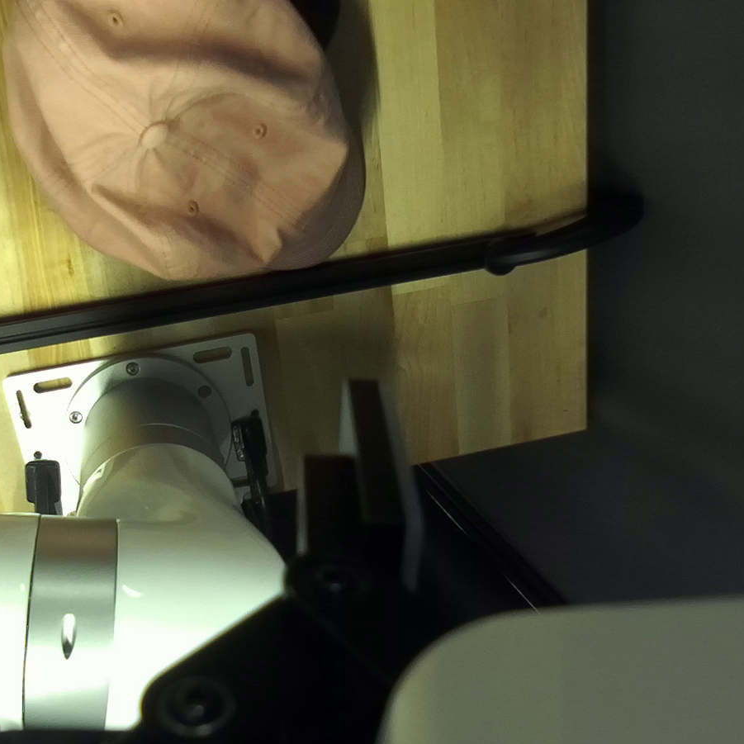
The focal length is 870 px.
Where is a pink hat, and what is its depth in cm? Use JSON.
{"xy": [173, 106], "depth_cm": 44.2}
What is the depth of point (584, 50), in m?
0.62
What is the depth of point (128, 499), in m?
0.41
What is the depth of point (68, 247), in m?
0.62
